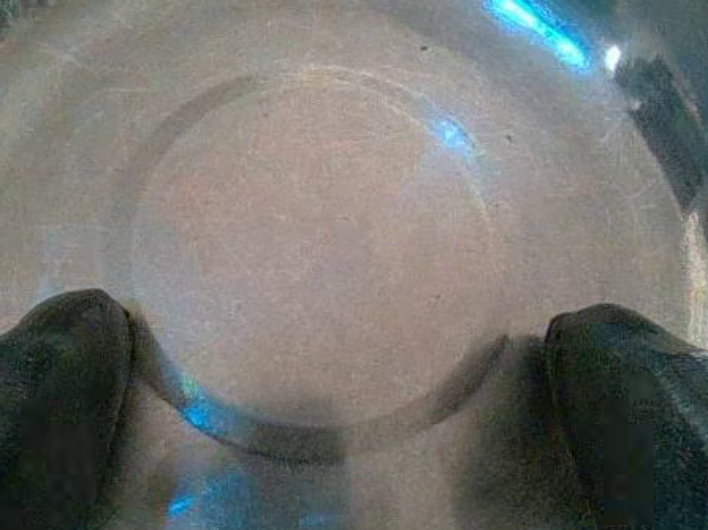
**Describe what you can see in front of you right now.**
I'm looking closely at a round, see-through object, like a plate or the base of a dish, with a circular ring in its middle. A plain brownish-grey surface shows through it, and there are bluish glints in several places. Two dark gripper tips reach in from the bottom corners.

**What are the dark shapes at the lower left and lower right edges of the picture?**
They look like the two dark tips of my own gripper.

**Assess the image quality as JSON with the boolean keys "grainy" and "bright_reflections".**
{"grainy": true, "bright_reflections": true}

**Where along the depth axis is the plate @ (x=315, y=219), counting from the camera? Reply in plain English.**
From the viewpoint of this photo, the plate @ (x=315, y=219) is 0.108 metres away.

